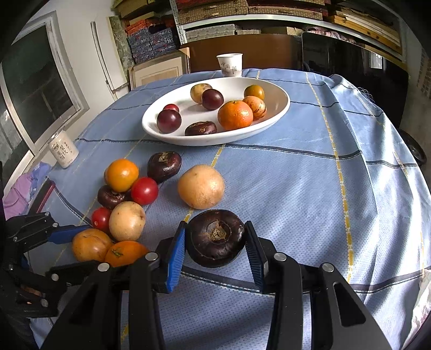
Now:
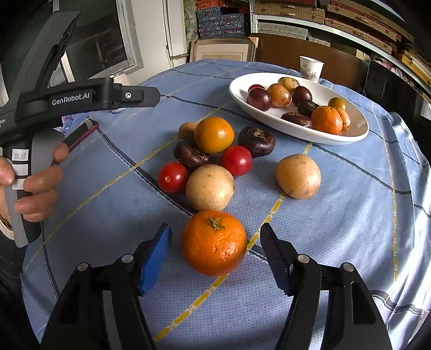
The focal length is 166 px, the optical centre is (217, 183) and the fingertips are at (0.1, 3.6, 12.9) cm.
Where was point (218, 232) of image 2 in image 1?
[119, 259]
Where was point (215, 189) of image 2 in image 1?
[123, 223]
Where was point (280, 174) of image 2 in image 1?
[179, 191]
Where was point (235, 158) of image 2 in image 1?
[140, 190]
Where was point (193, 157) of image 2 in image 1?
[110, 199]
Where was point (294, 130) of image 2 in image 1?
[196, 141]
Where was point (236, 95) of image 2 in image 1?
[149, 123]
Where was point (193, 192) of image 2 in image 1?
[111, 229]
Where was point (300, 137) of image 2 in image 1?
[206, 144]
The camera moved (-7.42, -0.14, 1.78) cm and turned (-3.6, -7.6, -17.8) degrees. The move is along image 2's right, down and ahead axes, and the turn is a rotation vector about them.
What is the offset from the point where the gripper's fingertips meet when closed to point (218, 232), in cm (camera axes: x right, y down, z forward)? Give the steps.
Same point in image 1: (119, 259)
Lens distortion: too large to triangulate
Depth ~ 9.7 cm
Right of the camera = (x - centre x) * depth / focal length = (218 - 217) * 9.7 / 166 = 0.1 cm
Down from the camera = (y - centre y) * depth / focal length = (232 - 183) * 9.7 / 166 = 2.9 cm
Offset = (right, down, depth) - fingertips = (0.1, 2.9, 9.7) - (0.1, 3.6, 12.9) = (0.0, -0.7, -3.2) cm
Between the fingers? maybe
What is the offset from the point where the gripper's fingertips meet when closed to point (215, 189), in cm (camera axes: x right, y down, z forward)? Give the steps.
Same point in image 1: (123, 223)
Lens distortion: too large to triangulate
Depth ~ 13.1 cm
Right of the camera = (x - centre x) * depth / focal length = (215 - 217) * 13.1 / 166 = -0.2 cm
Down from the camera = (y - centre y) * depth / focal length = (189 - 183) * 13.1 / 166 = 0.5 cm
Offset = (right, down, depth) - fingertips = (-0.2, 0.5, 13.1) - (0.1, 3.6, 12.9) = (-0.3, -3.1, 0.2) cm
Between the fingers? no
